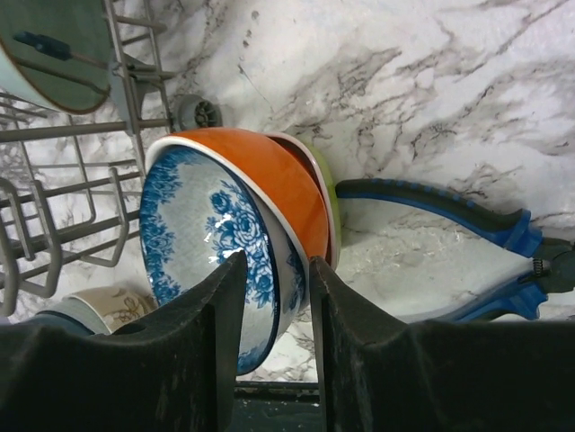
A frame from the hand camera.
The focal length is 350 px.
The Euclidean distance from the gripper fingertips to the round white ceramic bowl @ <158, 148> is 8.3 centimetres.
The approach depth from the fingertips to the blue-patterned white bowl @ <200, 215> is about 6.6 centimetres.
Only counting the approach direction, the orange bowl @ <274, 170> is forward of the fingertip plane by 3.5 centimetres.
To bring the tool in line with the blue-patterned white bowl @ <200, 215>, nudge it left.
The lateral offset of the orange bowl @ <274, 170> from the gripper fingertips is 0.1 centimetres to the left.
